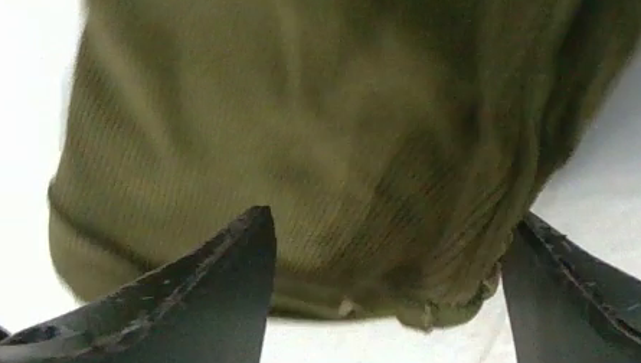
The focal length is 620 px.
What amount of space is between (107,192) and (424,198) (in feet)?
0.37

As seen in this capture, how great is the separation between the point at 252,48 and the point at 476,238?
0.247ft

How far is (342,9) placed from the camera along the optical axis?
5.57 inches

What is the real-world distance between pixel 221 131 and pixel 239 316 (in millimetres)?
77

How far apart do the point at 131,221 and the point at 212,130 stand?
56mm

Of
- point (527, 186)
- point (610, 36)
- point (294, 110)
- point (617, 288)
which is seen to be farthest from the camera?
point (294, 110)

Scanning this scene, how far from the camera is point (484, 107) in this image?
0.14 m

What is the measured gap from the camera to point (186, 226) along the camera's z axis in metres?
0.21

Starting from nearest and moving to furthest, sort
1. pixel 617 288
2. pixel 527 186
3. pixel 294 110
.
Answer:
pixel 617 288, pixel 527 186, pixel 294 110

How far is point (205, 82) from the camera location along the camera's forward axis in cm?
17.8

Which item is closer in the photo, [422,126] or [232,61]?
[422,126]

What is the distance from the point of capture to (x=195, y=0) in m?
0.17

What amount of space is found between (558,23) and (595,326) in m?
0.07

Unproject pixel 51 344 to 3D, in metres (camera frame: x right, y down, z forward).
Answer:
(-0.029, 0.018, 0.072)

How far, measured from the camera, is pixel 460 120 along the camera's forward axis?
0.14 metres

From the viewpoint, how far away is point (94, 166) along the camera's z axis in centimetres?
21.4

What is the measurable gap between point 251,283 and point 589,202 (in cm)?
8.0

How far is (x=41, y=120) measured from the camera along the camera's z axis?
24.8 centimetres

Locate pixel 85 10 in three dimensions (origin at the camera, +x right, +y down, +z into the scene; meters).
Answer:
(-0.068, -0.050, 0.185)

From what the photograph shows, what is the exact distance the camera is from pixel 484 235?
0.483ft

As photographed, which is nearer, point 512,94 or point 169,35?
point 512,94

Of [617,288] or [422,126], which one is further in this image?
[422,126]

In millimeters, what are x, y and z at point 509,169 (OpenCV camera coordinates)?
(44, -3, 139)
